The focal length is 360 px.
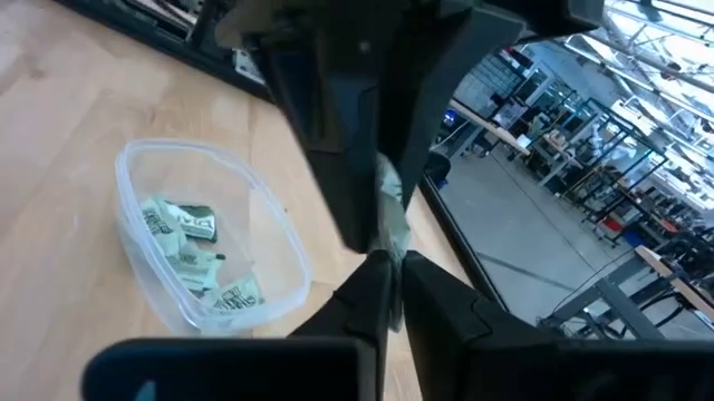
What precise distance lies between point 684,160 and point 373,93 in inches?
215.31

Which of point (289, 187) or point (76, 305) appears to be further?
point (289, 187)

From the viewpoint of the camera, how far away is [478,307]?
0.224 feet

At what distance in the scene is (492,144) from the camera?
5583 mm

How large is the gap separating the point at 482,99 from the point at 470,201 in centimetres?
139.2

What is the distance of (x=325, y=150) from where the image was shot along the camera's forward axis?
0.105 meters

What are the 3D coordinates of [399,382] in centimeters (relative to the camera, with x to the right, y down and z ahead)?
(3.2, 13.9, 27.7)

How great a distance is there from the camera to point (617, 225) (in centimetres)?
457.0

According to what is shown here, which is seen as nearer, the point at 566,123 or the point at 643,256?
the point at 643,256

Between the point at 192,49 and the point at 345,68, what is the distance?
436 millimetres

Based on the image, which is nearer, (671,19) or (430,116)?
(430,116)

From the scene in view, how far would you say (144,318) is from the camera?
202 millimetres

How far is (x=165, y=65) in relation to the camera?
1.371 ft

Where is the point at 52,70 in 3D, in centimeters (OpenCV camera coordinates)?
(-26.0, -11.2, 30.3)

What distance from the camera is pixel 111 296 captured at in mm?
199

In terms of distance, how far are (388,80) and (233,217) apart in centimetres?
22.6

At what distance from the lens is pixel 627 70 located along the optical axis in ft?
14.031
